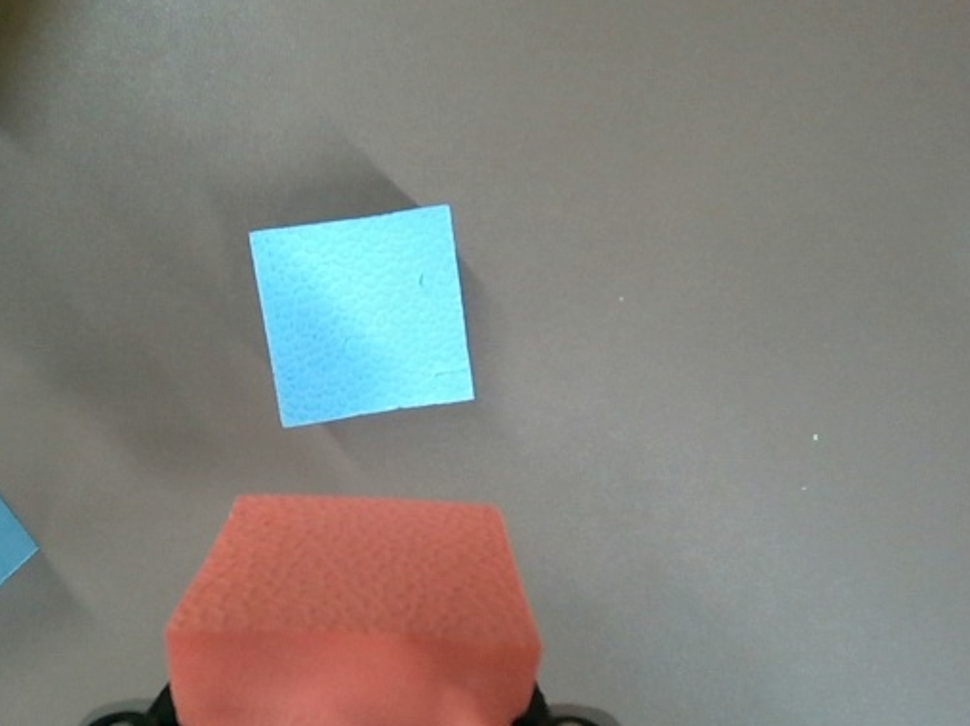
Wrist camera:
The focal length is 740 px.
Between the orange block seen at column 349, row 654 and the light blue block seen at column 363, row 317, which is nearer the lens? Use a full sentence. Out of the light blue block seen at column 363, row 317 and the orange block seen at column 349, row 654, closest to the camera is the orange block.
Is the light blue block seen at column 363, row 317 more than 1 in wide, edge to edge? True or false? True.
